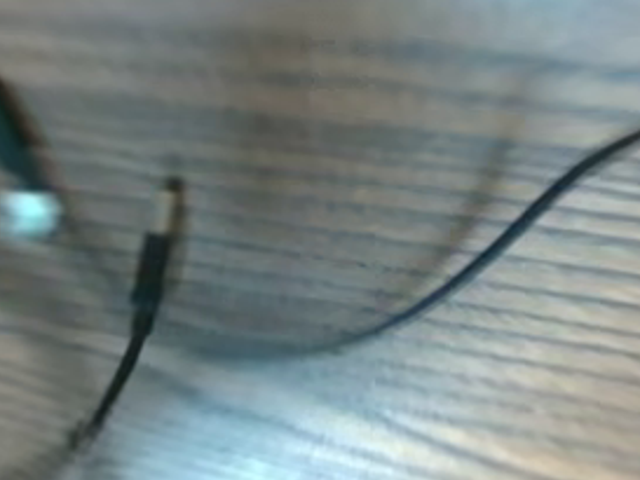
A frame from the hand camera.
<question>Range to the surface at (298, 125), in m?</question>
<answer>0.196 m</answer>
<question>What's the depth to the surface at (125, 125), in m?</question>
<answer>0.197 m</answer>
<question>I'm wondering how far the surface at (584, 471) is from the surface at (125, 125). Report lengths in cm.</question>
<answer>16.5 cm</answer>
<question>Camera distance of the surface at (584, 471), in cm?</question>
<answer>22.4 cm</answer>
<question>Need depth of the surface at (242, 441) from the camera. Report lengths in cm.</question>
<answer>22.4 cm</answer>
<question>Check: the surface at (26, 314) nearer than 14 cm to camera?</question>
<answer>no</answer>
